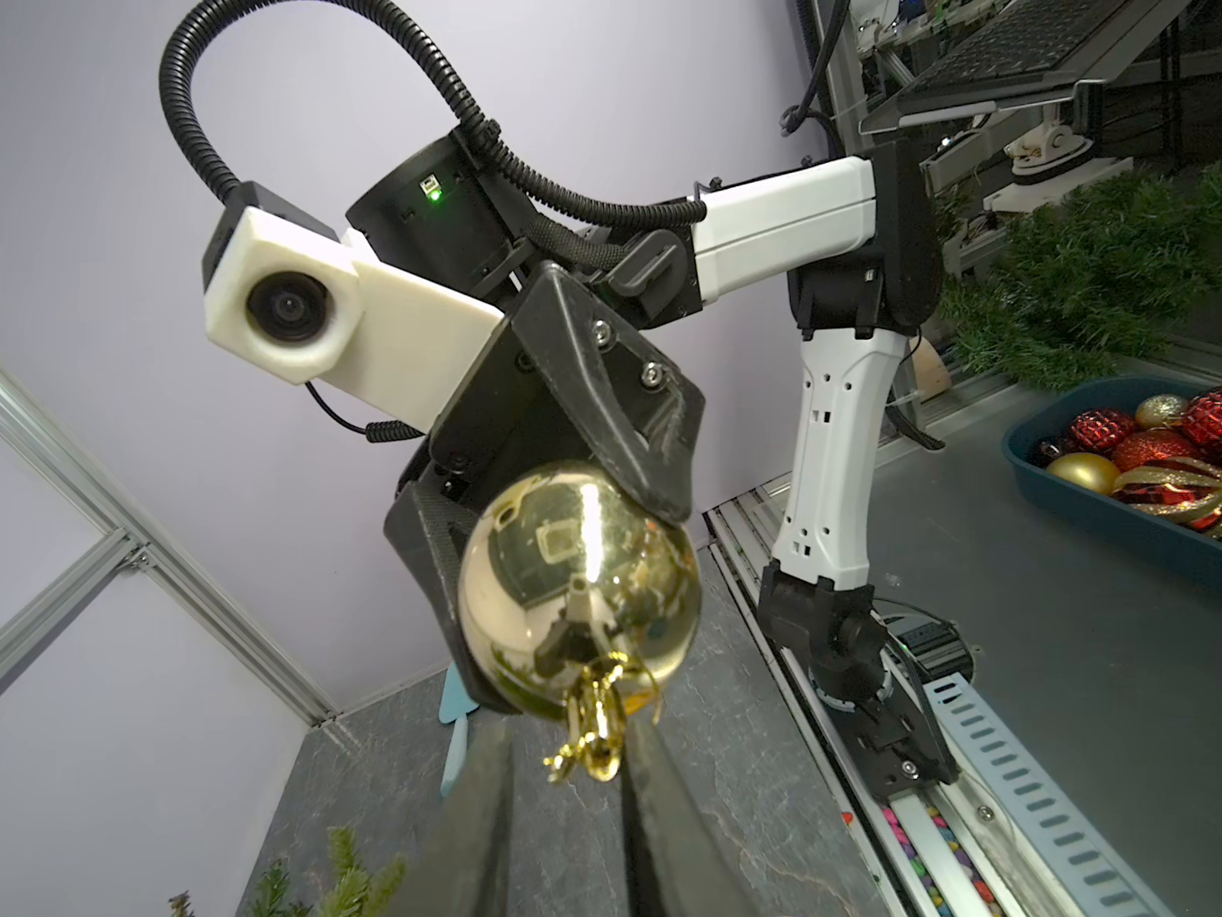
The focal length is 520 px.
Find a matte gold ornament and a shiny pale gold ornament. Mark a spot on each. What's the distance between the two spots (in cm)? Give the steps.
Matte gold ornament: pixel (1159, 413), depth ≈ 49.3 cm
Shiny pale gold ornament: pixel (577, 590), depth ≈ 9.6 cm
Difference across the image ≈ 57.3 cm
Depth difference = 49.3 − 9.6 = 39.7 cm
Straight-line distance = √(difference across the image² + depth difference²) = √(57.3² + 39.7²) = 69.7 cm
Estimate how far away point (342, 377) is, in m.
0.157
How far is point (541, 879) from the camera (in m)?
0.500
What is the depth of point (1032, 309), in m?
0.672
